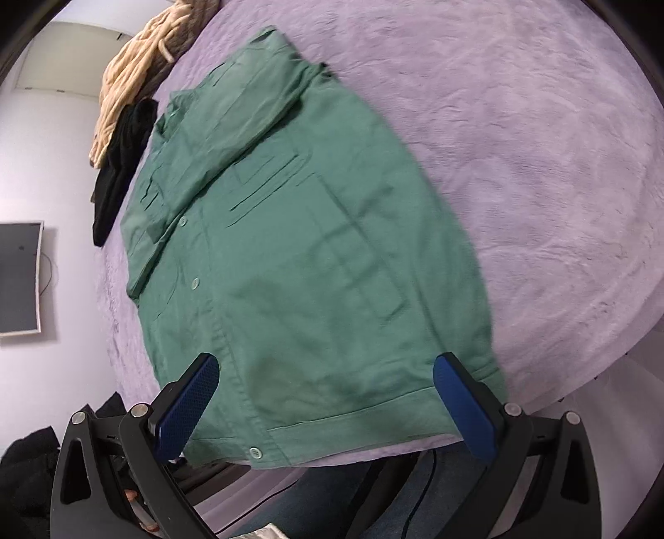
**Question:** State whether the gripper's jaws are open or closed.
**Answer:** Open, with a wide gap

**Question:** Estimate depth: the black garment at x=120, y=170.
**Answer:** about 44.3 cm

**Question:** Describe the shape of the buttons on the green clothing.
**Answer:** The buttons are round.

**Question:** depth from camera for point x=184, y=215
**Answer:** about 32.5 cm

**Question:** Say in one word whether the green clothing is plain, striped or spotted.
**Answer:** Plain

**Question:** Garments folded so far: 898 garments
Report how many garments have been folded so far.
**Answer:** So far, 898 garments have been folded.

